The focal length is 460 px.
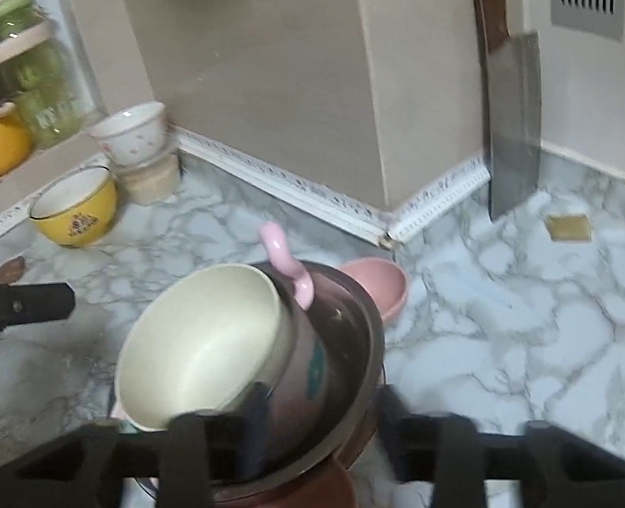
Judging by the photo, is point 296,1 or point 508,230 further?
point 508,230

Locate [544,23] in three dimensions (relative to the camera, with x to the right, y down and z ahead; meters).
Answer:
(0.239, -0.245, 0.399)

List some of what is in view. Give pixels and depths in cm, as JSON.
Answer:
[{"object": "cleaver", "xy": [514, 123], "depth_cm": 43.0}, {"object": "pink bowl", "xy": [386, 286], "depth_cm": 34.7}, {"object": "steel bowl", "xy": [342, 354], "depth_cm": 27.7}, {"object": "cream bowl", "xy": [208, 342], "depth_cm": 30.5}]

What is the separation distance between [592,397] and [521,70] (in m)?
0.311

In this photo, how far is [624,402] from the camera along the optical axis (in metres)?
0.284

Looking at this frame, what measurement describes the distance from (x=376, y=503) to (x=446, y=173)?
29.9 centimetres

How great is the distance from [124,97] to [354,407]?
0.621m

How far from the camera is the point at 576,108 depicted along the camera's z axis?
1.397 ft

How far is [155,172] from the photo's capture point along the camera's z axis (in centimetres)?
62.5

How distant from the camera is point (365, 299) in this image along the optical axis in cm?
29.1

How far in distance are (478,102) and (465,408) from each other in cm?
28.4

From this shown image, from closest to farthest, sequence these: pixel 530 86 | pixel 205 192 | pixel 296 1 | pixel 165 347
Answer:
1. pixel 165 347
2. pixel 296 1
3. pixel 530 86
4. pixel 205 192

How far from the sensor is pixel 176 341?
29.8 cm

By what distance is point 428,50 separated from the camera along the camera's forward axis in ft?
1.122

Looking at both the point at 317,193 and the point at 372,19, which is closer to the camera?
the point at 372,19

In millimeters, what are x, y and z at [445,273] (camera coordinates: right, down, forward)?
(126, 17, 430)

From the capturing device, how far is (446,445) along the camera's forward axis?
0.080 m

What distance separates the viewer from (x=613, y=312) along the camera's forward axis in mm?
351
